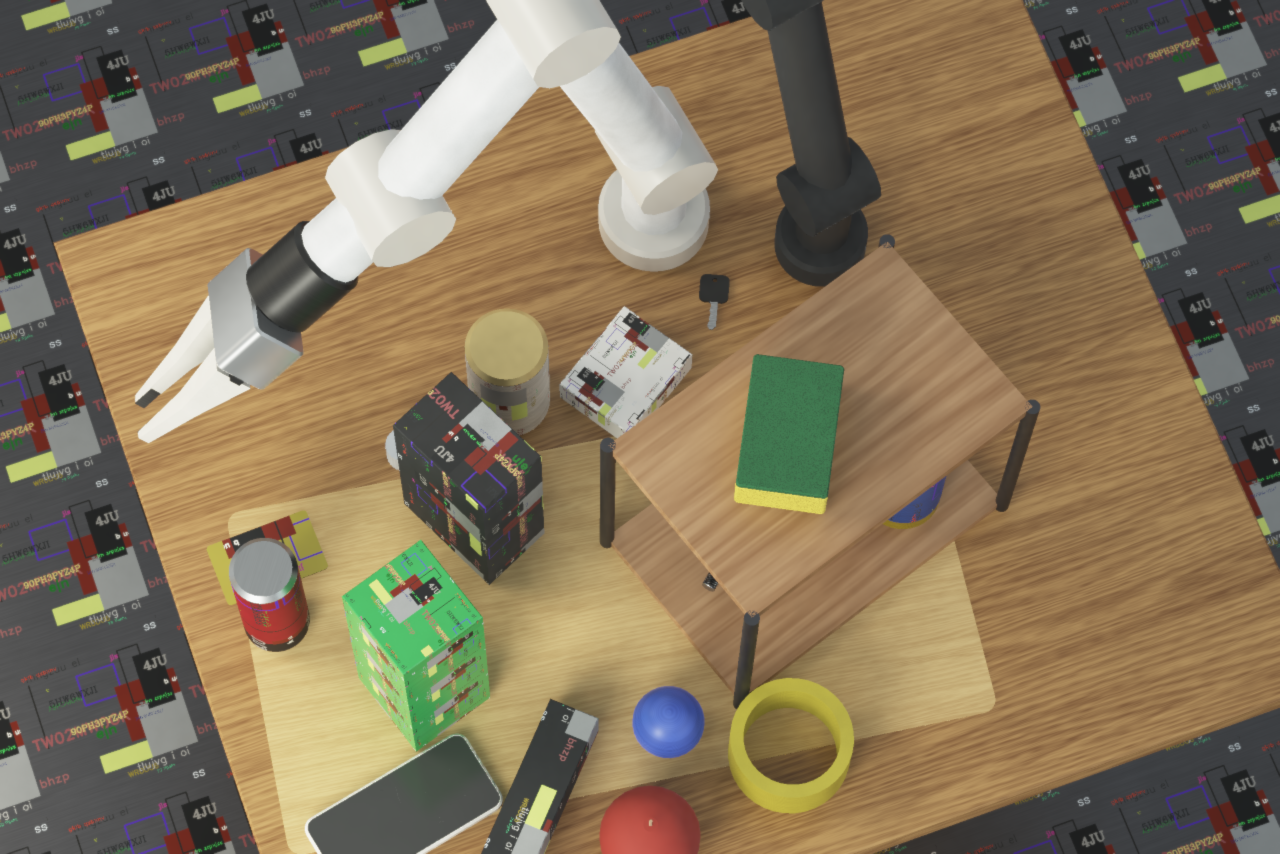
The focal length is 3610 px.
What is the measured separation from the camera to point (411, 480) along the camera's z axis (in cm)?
284.9

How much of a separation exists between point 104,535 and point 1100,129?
1.138 metres

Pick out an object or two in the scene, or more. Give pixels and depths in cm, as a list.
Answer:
- box (470,477): 274.7 cm

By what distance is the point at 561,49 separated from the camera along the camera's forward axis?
99.95 inches

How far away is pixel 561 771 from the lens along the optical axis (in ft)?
9.232

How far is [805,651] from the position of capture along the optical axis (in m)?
2.882

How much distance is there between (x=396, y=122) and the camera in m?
3.859

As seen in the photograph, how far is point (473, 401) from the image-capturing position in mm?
2769

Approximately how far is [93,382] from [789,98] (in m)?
1.189

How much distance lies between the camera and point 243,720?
2.865 metres

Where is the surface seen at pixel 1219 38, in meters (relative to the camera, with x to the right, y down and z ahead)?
(0.626, -0.420, 3.907)

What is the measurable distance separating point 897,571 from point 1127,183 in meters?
1.060

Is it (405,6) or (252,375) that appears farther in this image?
(405,6)

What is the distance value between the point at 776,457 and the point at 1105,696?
0.394 metres

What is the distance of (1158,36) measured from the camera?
12.817 ft

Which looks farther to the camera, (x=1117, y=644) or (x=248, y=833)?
(x=248, y=833)

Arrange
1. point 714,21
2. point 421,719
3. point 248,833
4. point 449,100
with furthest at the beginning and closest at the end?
1. point 714,21
2. point 248,833
3. point 421,719
4. point 449,100

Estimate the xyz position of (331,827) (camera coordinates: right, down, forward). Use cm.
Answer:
(-24.1, 31.3, 282.6)
